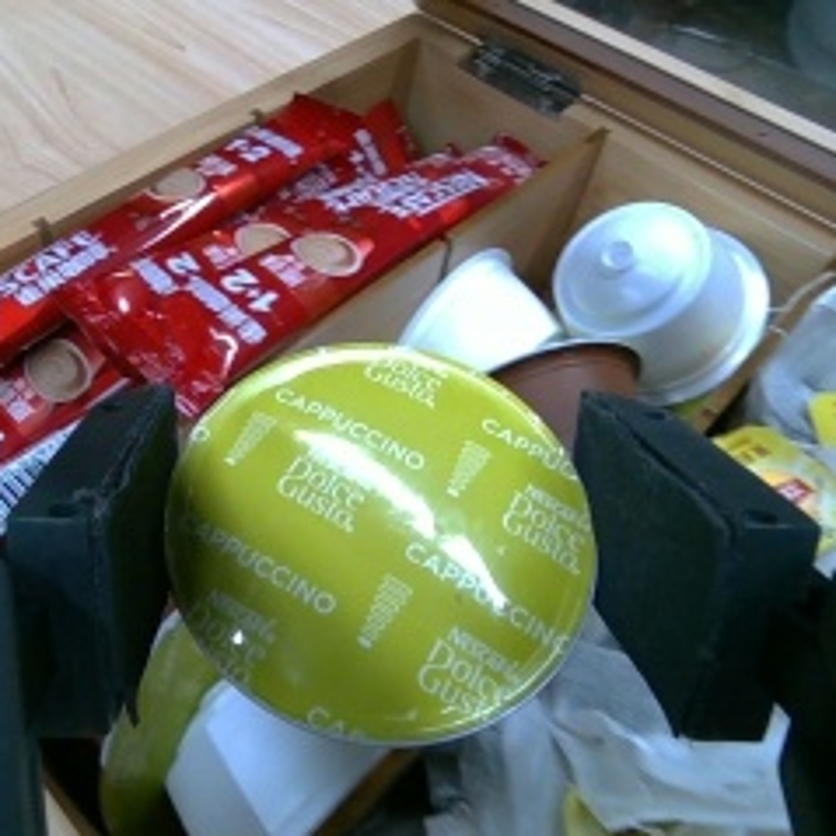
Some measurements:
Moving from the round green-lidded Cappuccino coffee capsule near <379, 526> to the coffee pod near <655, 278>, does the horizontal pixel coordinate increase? Yes.
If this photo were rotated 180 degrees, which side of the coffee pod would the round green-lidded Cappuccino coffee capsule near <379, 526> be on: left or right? Right.
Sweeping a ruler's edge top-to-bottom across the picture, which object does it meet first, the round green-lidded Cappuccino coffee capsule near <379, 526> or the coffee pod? The coffee pod.
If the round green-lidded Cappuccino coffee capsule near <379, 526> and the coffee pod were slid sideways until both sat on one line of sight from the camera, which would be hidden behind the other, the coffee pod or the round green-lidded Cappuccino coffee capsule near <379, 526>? The coffee pod.
